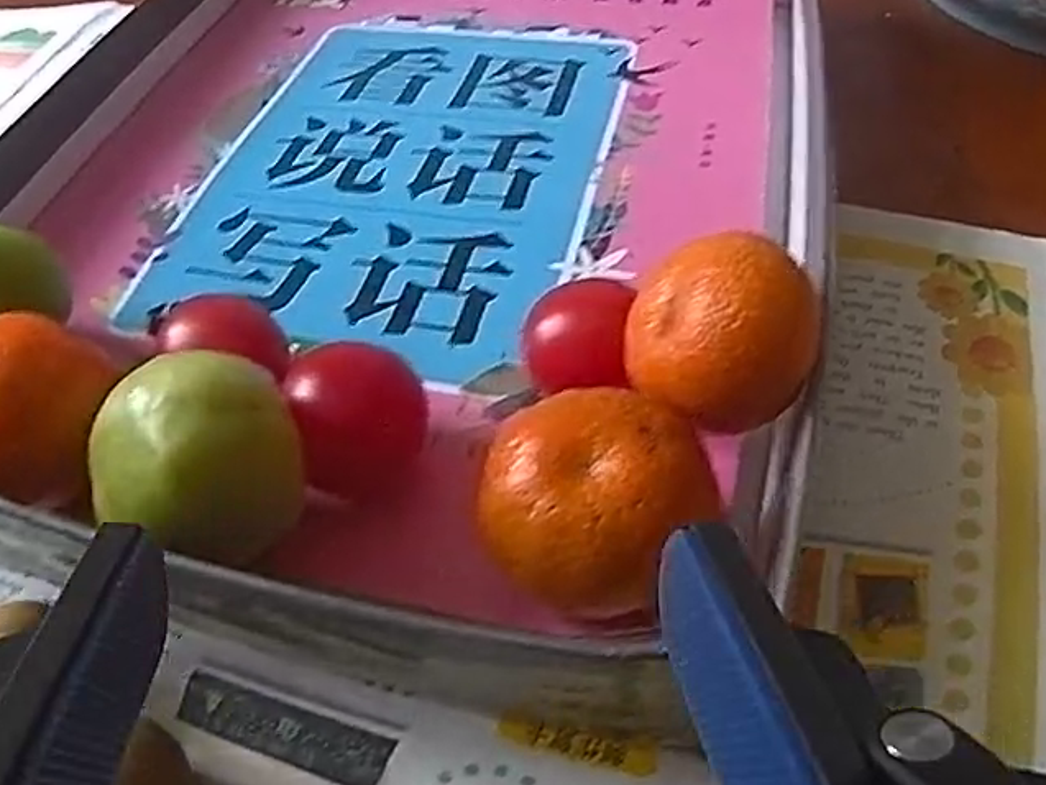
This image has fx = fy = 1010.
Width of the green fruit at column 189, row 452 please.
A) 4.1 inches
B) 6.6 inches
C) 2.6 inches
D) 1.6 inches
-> D
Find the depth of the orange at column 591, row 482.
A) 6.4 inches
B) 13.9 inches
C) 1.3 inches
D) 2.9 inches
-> A
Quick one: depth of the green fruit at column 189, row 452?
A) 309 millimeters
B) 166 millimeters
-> B
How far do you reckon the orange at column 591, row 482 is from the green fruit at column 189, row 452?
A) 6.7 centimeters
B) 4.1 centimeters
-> A
